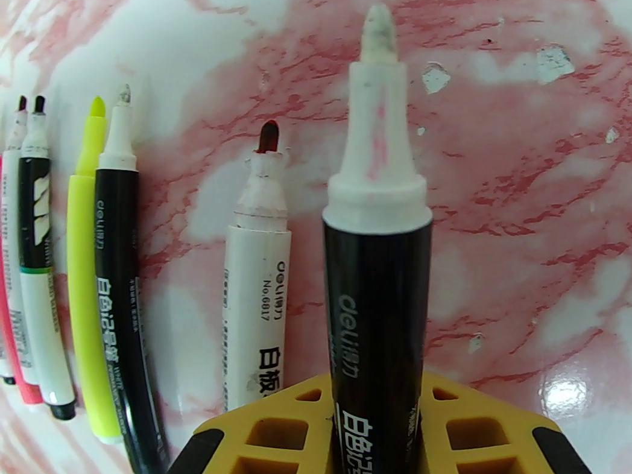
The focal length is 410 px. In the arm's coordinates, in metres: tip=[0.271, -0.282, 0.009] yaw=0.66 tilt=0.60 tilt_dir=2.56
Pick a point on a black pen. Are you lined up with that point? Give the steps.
Black pen: pixel (377, 261)
Where the gripper would land if lowered straight down: (356, 368)
Error right in the picture ≈ 0.013 m
Error up in the picture ≈ 0.032 m
Picture right, in the arm's axes = (cos(yaw), sin(yaw)) = (cos(0.66), sin(0.66)) = (0.790, 0.613)
Picture up, in the arm's axes = (-sin(yaw), cos(yaw)) = (-0.613, 0.790)
Move = error right · picture right + error up · picture up = 0.013 · (0.790, 0.613) + 0.032 · (-0.613, 0.790) = (-0.009, 0.033) m
Target = tip + move = (0.271, -0.282) + (-0.009, 0.033) = (0.262, -0.249) m
Length of the move = √((-0.009)² + 0.033²) = 0.034 m
Lined up (within 0.02 m)? 0.034 ≥ 0.02, so no
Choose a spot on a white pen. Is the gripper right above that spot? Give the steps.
White pen: pixel (259, 268)
Where the gripper would land if lowered straight down: (356, 368)
Error right in the picture ≈ -0.019 m
Error up in the picture ≈ 0.026 m
Picture right, in the arm's axes = (cos(yaw), sin(yaw)) = (cos(0.66), sin(0.66)) = (0.790, 0.613)
Picture up, in the arm's axes = (-sin(yaw), cos(yaw)) = (-0.613, 0.790)
Move = error right · picture right + error up · picture up = -0.019 · (0.790, 0.613) + 0.026 · (-0.613, 0.790) = (-0.031, 0.009) m
Target = tip + move = (0.271, -0.282) + (-0.031, 0.009) = (0.240, -0.273) m
Length of the move = √((-0.031)² + 0.009²) = 0.032 m
Lined up (within 0.02 m)? 0.032 ≥ 0.02, so no
